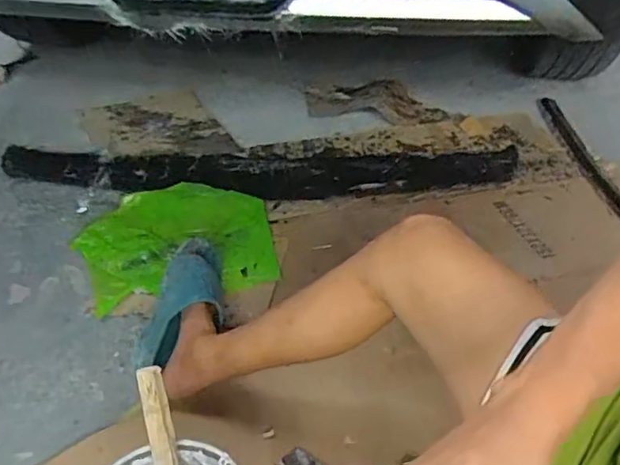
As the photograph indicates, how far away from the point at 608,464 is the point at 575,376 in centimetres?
14.8

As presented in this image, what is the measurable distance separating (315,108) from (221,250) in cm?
69.4

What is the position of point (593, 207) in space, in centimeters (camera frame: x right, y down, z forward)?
(62.6, -5.1, 121.3)

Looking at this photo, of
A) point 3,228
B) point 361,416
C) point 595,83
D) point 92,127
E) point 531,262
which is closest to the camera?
point 361,416

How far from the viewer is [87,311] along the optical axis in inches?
39.31

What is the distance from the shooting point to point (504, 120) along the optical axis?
5.025ft

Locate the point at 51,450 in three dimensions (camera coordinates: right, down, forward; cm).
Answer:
(-37.2, 31.5, 77.5)

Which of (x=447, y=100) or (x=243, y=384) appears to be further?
(x=447, y=100)

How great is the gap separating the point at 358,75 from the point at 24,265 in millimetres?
1083

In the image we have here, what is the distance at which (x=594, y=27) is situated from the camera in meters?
0.933

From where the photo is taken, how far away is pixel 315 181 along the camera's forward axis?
1.326 meters

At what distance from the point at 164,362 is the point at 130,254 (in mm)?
342

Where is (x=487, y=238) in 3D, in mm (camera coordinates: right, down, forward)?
(400, 17, 1234)

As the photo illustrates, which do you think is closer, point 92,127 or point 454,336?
point 454,336

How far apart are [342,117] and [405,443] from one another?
1003mm

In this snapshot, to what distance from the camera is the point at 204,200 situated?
119.7cm

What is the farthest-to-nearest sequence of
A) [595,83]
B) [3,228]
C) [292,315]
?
1. [595,83]
2. [3,228]
3. [292,315]

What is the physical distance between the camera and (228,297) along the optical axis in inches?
39.08

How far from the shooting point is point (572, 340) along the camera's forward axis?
13.82 inches

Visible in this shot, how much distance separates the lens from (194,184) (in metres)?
1.212

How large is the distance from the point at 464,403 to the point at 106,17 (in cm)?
87.6

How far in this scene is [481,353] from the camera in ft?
1.703

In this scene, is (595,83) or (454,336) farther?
(595,83)
